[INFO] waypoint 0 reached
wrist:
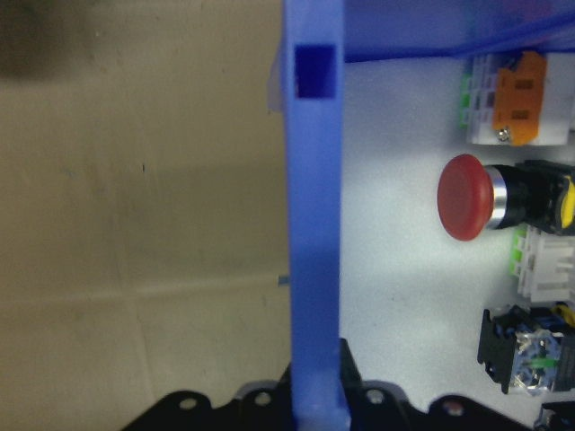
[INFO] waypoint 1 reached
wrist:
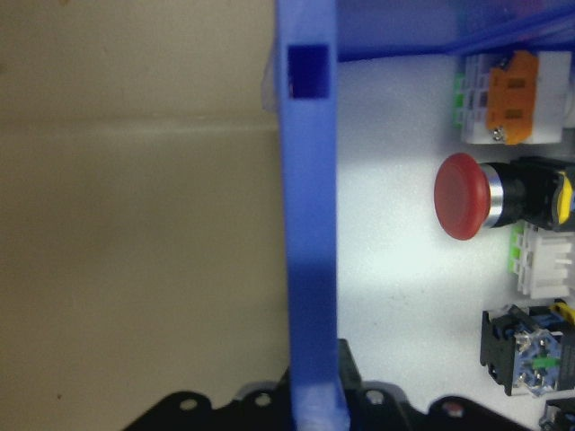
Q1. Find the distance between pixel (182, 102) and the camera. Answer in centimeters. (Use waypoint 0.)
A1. 33.2cm.

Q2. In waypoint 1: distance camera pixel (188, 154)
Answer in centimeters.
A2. 26.6cm.

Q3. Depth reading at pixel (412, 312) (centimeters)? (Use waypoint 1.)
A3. 28.9cm.

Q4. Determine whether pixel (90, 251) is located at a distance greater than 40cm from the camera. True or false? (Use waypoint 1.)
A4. False.

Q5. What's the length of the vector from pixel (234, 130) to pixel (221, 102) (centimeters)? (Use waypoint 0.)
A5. 2.5cm.

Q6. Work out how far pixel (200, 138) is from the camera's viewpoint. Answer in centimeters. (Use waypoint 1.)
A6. 26.5cm.

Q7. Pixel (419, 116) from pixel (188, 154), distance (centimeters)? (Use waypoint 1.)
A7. 14.6cm.

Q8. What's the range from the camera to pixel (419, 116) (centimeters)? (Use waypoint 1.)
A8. 25.4cm.

